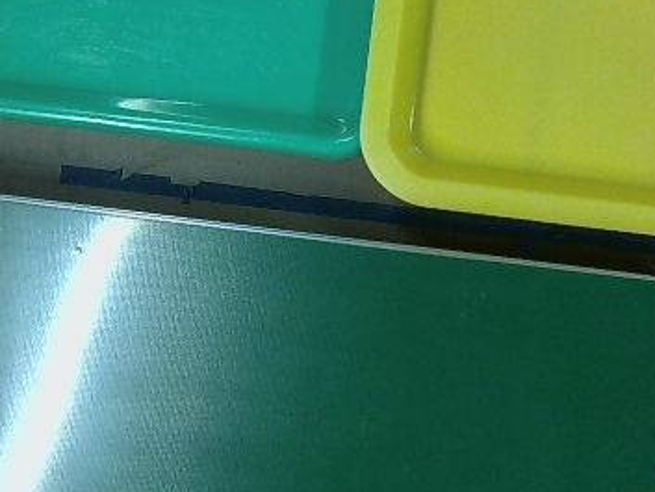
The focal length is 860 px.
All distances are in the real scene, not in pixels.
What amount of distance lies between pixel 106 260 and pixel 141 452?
3.50 inches

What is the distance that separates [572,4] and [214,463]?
0.282m

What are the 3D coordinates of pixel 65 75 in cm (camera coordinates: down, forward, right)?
(-9.0, 46.6, -13.6)

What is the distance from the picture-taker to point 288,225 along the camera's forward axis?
0.458 meters

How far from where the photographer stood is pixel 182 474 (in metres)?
0.407

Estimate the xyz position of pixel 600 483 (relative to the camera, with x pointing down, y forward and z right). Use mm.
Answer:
(106, 379, 121)

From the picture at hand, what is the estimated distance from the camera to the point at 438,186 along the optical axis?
41.5 cm

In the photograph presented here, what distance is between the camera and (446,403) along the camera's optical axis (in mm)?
386

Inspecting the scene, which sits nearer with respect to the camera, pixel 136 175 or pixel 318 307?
pixel 318 307

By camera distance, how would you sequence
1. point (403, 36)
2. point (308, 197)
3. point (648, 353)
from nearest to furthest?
1. point (648, 353)
2. point (403, 36)
3. point (308, 197)

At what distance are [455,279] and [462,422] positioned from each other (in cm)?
6.5

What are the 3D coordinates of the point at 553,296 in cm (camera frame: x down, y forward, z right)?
(2.2, 37.3, 9.9)

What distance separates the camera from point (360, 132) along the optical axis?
0.420m

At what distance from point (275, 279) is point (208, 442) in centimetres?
8.1

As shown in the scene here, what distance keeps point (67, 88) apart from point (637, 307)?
12.12 inches

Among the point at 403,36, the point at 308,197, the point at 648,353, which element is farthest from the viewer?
the point at 308,197

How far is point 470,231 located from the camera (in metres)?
0.444

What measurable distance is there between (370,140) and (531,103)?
0.285 ft

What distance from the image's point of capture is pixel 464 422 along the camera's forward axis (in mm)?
385

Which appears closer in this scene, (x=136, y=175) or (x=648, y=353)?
(x=648, y=353)

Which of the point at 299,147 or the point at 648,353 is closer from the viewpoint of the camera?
the point at 648,353

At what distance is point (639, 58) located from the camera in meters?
0.421

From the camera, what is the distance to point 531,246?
0.440m
